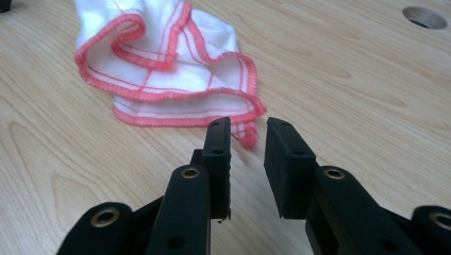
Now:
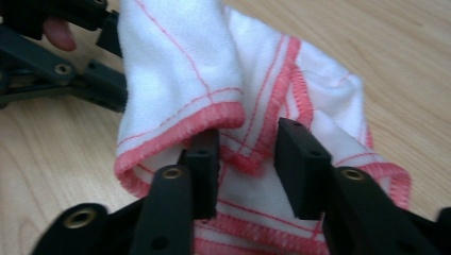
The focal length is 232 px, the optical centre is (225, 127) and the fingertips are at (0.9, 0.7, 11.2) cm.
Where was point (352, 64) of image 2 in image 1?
[236, 25]
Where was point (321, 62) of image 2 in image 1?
[210, 20]
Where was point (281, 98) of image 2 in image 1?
[180, 29]
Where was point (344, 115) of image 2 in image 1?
[225, 46]
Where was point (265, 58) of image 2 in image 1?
[168, 11]
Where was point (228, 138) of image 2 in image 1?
[149, 52]
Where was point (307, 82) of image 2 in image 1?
[200, 28]
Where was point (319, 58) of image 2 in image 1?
[209, 19]
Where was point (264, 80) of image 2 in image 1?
[167, 22]
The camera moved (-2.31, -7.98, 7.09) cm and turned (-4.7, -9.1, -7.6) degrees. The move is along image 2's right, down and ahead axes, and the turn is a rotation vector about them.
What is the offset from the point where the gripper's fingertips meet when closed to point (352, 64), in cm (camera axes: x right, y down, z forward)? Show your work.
In image 1: (236, 25)
Lens distortion: small
Corrected for the turn = (236, 25) rotated by (4.7, 9.1, 7.6) degrees = (290, 3)
Shift in x = 290 - 352 = -62 px
Pixels from centre = 290 - 225 = 65 px
Depth = (focal length × move right - pixels from centre × move ahead) / shift = (232 × (-2.31) - 65 × 7.09) / (-62) = (-535.92 - 460.85) / (-62) = -996.77 / (-62) = 16.1 cm
Right of the camera = (x - centre x) × depth / focal length = (352 - 225) × 16.1 / 232 = 8.8 cm
Down from the camera = (y - centre y) × depth / focal length = (64 - 127) × 16.1 / 232 = -4.4 cm
Offset = (right, down, depth) - fingertips = (8.8, -4.4, 16.1) - (0.9, 0.7, 11.2) = (7.9, -5.1, 4.9) cm
If I closed now, would that point be between the fingertips? no
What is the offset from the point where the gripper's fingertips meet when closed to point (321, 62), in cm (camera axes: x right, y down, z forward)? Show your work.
In image 1: (210, 20)
Lens distortion: small
Corrected for the turn = (210, 20) rotated by (4.7, 9.1, 7.6) degrees = (263, -4)
Shift in y = -4 - 62 = -66 px
Pixels from centre = -4 - 127 = -131 px
Depth = (focal length × move down - pixels from centre × move ahead) / shift = (232 × (-7.98) - (-131) × 7.09) / (-66) = (-1851.36 - (-928.79)) / (-66) = -922.57 / (-66) = 14.0 cm
Right of the camera = (x - centre x) × depth / focal length = (321 - 225) × 14.0 / 232 = 5.8 cm
Down from the camera = (y - centre y) × depth / focal length = (62 - 127) × 14.0 / 232 = -3.9 cm
Offset = (right, down, depth) - fingertips = (5.8, -3.9, 14.0) - (0.9, 0.7, 11.2) = (4.9, -4.6, 2.8) cm
If I closed now, would that point be between the fingertips? no
